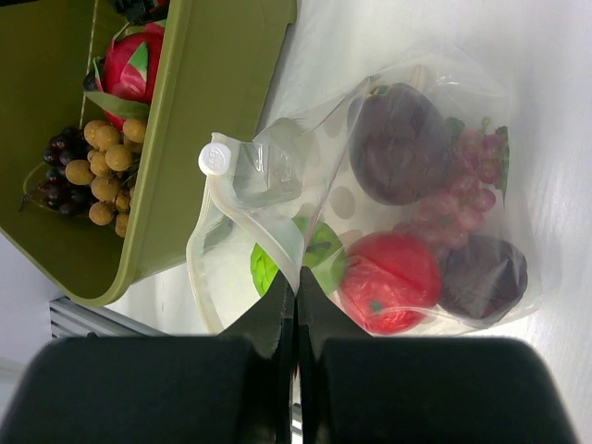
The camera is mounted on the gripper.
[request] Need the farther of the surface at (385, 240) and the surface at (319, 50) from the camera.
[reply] surface at (319, 50)
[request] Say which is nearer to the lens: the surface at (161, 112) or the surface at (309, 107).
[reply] surface at (161, 112)
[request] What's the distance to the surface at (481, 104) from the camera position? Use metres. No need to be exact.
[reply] 0.29
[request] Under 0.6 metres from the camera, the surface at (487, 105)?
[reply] Yes
